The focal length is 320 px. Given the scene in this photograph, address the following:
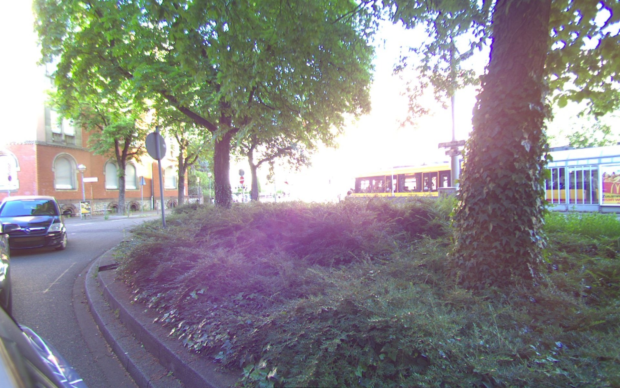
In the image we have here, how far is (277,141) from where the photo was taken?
68.9 feet

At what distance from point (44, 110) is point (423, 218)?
89.0 ft

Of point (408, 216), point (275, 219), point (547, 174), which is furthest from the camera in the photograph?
point (408, 216)

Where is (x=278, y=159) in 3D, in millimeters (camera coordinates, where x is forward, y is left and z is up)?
(24105, 1968, 2402)

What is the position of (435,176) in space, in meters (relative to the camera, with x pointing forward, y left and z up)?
(24.81, -10.05, 1.23)

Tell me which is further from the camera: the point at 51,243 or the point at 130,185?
the point at 130,185

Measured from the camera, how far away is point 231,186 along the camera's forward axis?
45.9ft

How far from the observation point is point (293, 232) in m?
5.39

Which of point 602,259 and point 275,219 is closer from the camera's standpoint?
point 602,259

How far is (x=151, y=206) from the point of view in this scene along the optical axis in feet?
106

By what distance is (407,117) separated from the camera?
348 inches

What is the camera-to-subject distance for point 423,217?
6307 mm

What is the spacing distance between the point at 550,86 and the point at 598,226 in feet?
10.8

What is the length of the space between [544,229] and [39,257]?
428 inches

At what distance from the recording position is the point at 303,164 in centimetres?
2213

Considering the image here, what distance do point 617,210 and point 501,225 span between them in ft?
12.2

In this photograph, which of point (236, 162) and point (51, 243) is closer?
point (51, 243)

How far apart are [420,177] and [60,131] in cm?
2784

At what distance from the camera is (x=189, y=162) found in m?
34.1

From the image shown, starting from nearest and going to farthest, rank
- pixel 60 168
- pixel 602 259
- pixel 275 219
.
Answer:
pixel 602 259 < pixel 275 219 < pixel 60 168

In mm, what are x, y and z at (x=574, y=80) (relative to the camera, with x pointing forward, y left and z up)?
(3272, -2740, 1111)

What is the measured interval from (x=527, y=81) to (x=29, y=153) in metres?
28.3

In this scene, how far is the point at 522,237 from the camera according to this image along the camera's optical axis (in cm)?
303
